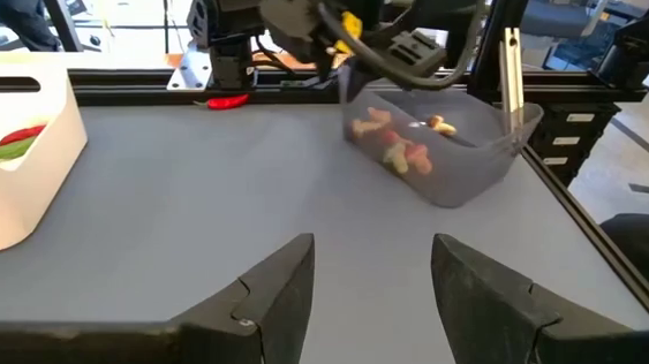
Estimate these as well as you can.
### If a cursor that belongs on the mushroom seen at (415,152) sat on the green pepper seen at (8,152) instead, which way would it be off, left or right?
left

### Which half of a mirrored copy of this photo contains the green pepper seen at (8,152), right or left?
right

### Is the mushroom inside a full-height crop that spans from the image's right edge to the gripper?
yes

